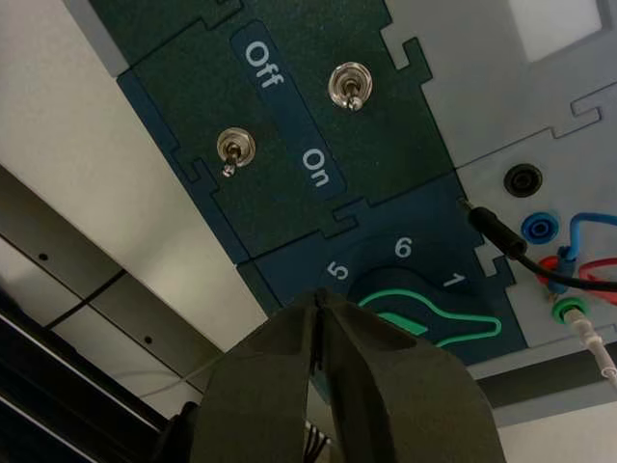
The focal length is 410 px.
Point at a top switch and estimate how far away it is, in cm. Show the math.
Pixel: (349, 87)
Endpoints: (343, 107), (357, 63)
Span in the image = sqrt((357 - 343)^2 + (107 - 63)^2) = 46 px
Physical span: about 1.7 cm
Distance = focal length * physical span / span in the image = 410 * 1.7 / 46 = 15.2 cm
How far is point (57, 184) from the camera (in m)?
0.298
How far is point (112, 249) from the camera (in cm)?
31.6
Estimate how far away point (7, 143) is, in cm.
29.0
